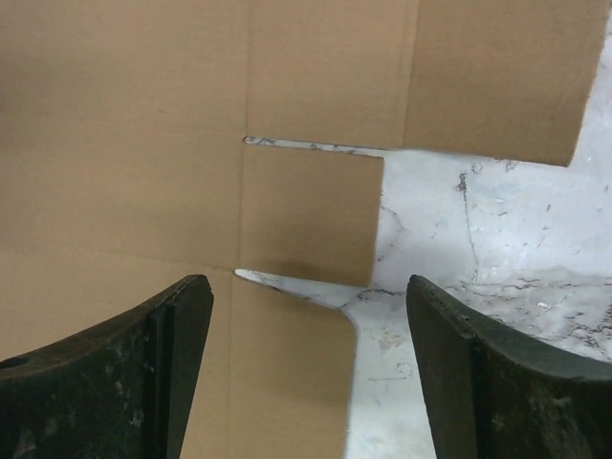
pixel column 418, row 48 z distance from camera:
5.9 inches
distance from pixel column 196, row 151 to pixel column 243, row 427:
5.3 inches
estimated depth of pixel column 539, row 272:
6.3 inches
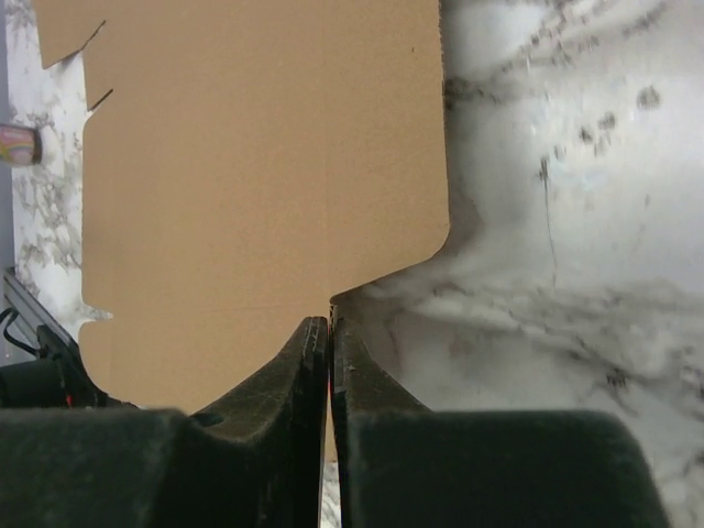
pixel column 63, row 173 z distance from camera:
19.4 inches
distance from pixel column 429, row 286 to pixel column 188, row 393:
7.3 inches
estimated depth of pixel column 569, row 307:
6.3 inches
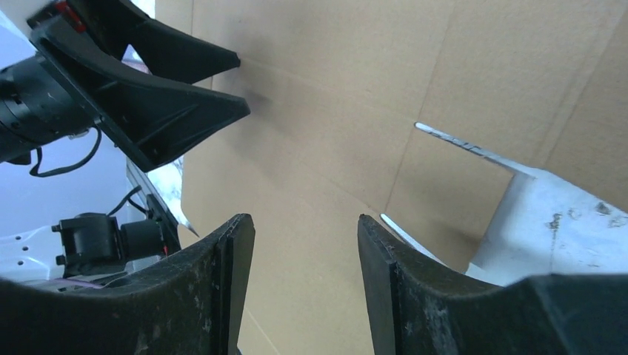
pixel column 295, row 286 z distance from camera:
10.8 inches
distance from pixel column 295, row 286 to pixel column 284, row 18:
8.6 inches
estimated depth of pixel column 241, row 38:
11.8 inches
